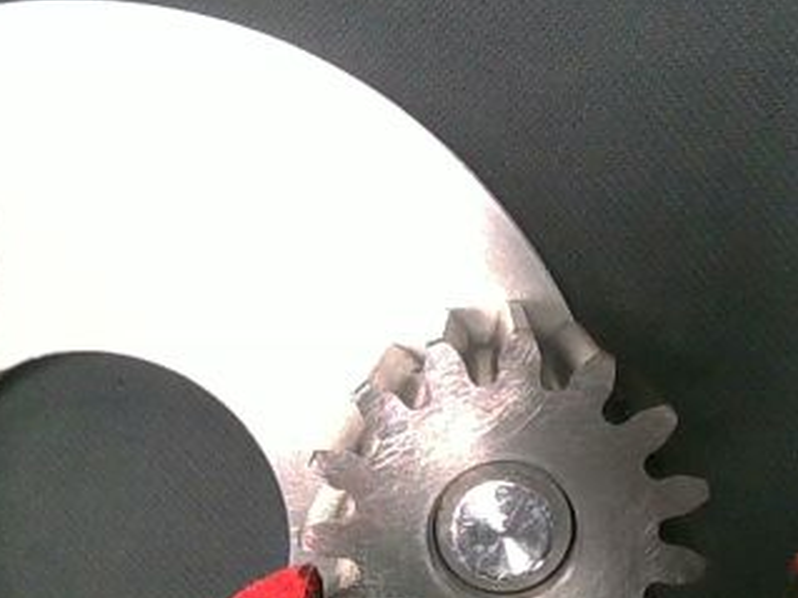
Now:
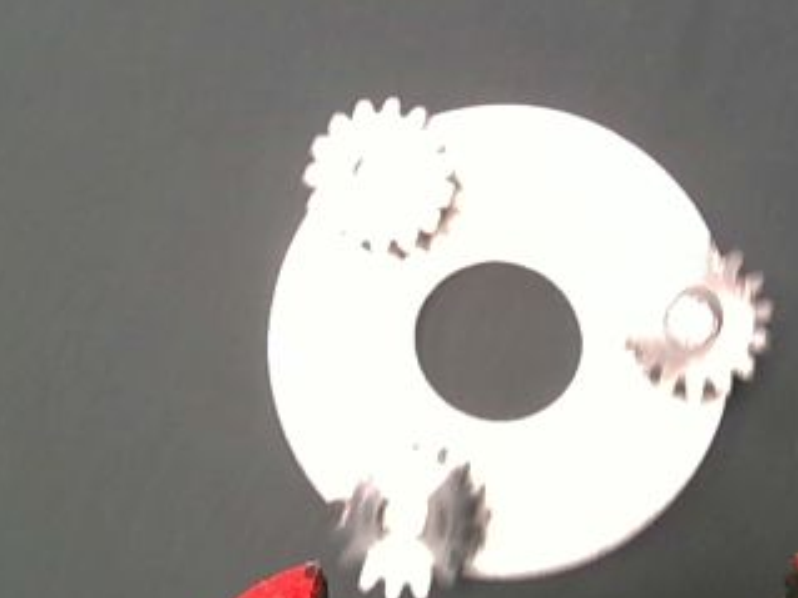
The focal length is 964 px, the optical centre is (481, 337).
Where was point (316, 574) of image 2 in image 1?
on the gripper
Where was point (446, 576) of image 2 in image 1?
out of view
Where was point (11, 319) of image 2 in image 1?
out of view
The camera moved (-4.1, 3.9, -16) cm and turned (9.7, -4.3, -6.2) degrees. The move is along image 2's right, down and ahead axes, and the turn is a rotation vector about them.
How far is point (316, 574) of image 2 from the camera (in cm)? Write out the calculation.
Match in image 1: it moves with the camera, so can't triangulate
Depth ~ 8.8 cm
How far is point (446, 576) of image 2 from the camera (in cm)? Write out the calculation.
Match in image 1: out of view, so can't triangulate
Depth ~ 27.0 cm
